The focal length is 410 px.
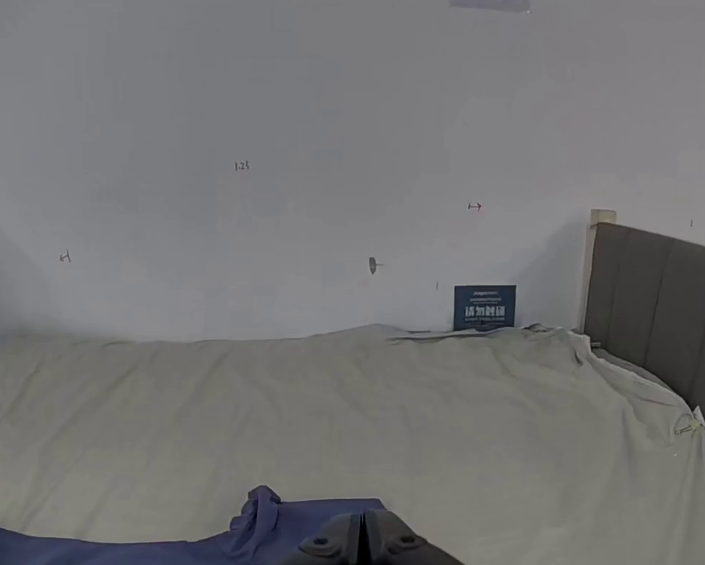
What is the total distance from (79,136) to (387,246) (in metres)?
1.002

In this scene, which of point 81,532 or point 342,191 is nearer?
point 81,532

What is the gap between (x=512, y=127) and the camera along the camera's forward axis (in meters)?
1.014

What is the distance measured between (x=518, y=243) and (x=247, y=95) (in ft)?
2.728

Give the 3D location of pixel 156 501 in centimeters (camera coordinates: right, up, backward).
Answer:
(-26.9, -28.5, -46.4)

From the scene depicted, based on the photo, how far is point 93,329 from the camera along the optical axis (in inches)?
46.88

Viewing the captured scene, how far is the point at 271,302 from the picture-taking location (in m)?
1.145

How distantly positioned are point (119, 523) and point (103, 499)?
6.1cm

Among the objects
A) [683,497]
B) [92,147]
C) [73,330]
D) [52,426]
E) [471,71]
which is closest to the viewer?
[683,497]

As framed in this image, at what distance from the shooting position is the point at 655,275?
0.678 m

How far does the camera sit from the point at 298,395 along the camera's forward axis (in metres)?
0.755

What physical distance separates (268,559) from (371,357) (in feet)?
1.907

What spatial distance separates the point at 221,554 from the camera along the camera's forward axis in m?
0.379

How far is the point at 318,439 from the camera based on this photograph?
0.603 meters

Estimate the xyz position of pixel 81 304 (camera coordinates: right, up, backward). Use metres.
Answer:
(-0.889, -0.046, -1.176)

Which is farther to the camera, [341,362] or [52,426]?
[341,362]

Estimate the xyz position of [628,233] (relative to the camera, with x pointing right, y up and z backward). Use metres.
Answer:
(0.621, 0.129, -0.805)

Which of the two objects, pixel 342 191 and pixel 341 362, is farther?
pixel 342 191

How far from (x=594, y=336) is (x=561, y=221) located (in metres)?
0.335

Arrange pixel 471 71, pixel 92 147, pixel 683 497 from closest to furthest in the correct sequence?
pixel 683 497 → pixel 471 71 → pixel 92 147

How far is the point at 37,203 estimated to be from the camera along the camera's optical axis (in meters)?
1.113

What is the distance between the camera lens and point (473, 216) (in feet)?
3.518

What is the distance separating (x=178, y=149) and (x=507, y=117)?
0.889 metres
